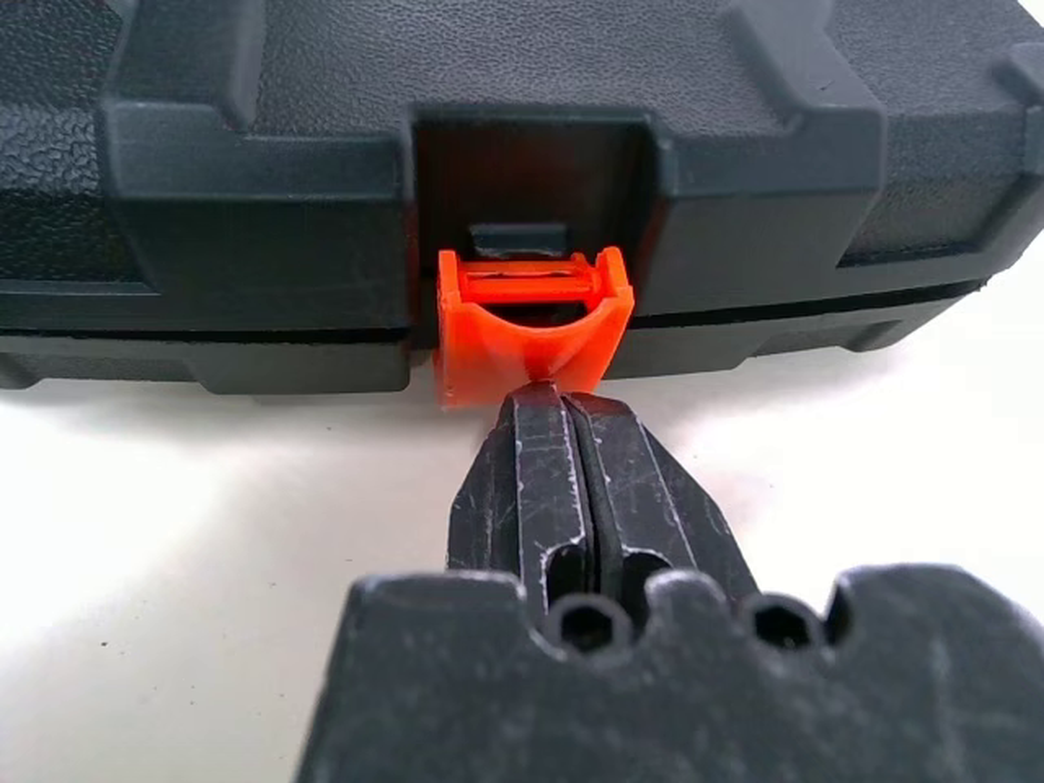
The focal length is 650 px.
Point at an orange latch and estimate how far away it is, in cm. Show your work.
Pixel: (486, 358)
Edge pixels: (439, 328), (625, 326)
Span in the image = √((625 − 439)² + (328 − 326)²) = 186 px
Actual span ≈ 2.6 cm
Depth = focal length × actual span ÷ span in the image = 650 × 2.6 ÷ 186 = 9.1 cm
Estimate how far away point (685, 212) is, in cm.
9.2
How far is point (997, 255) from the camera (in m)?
0.12
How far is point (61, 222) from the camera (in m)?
0.08
